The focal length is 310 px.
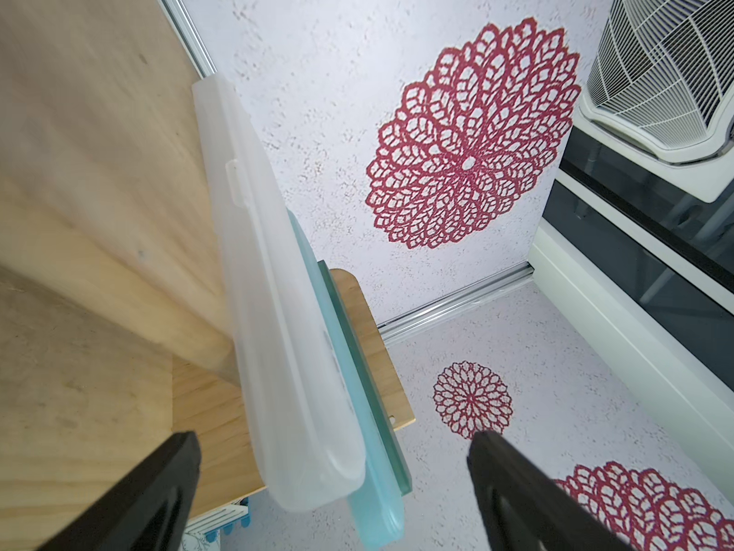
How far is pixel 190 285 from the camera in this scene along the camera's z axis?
91 mm

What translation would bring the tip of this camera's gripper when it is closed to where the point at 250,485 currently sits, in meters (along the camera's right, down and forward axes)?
(-0.108, 0.144, 0.202)

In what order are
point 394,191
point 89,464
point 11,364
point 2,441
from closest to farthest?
point 2,441, point 11,364, point 89,464, point 394,191

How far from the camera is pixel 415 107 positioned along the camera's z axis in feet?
1.468

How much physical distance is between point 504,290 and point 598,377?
0.260m

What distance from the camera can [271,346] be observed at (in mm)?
97

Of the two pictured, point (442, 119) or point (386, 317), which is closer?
point (442, 119)

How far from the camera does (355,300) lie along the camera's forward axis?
1.226 feet

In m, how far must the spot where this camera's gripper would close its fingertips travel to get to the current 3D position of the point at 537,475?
0.052

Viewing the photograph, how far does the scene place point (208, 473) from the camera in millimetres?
308

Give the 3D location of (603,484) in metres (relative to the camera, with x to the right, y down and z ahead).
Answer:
(0.454, 0.377, 0.636)

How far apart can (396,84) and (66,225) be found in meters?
0.442

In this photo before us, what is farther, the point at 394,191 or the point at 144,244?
the point at 394,191

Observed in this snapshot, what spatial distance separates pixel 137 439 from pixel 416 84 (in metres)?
0.523

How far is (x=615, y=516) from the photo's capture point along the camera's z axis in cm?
61.2

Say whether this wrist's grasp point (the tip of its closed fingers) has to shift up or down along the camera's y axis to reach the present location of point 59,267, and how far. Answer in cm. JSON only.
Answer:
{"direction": "up", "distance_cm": 5.1}

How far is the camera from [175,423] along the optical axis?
344 millimetres

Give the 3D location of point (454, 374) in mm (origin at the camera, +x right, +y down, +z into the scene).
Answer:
(212, 230, 785)

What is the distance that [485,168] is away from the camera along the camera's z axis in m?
0.571

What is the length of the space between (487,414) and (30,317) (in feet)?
2.586

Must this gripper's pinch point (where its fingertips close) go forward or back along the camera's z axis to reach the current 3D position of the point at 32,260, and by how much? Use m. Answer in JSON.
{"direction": "back", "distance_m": 0.041}

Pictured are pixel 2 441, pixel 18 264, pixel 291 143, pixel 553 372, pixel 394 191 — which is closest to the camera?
pixel 18 264

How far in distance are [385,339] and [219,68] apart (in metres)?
0.670

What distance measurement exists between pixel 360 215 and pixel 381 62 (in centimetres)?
22.3

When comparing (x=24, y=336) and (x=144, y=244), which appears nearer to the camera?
(x=144, y=244)

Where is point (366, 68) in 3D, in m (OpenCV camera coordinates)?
(-0.003, -0.248, 0.393)

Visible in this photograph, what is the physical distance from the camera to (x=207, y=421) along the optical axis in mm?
333
